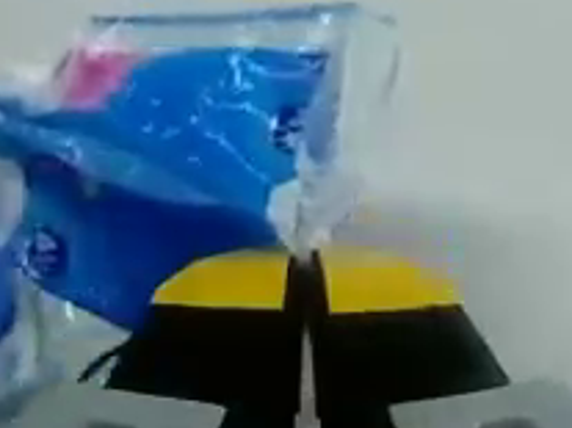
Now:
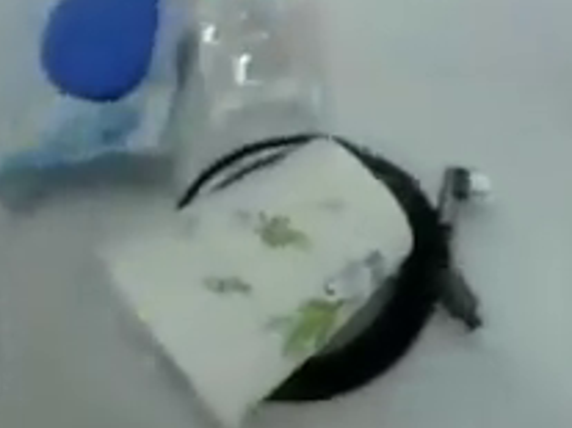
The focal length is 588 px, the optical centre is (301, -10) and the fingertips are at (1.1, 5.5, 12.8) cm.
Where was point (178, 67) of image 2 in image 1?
[30, 298]
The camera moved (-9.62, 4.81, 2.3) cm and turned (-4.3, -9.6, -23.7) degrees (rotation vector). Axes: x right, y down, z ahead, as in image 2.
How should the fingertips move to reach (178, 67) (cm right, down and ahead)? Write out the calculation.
Same point in image 1: (30, 298)
Lens distortion: too large to triangulate
Estimated depth ≈ 28.4 cm
Right of the camera ≈ -6.1 cm
Down from the camera ≈ 3.8 cm
From the fingertips = (right, down, depth) − fingertips = (-6.1, 3.8, 28.4) − (1.1, 5.5, 12.8) = (-7.2, -1.7, 15.6) cm
Between the fingers? no
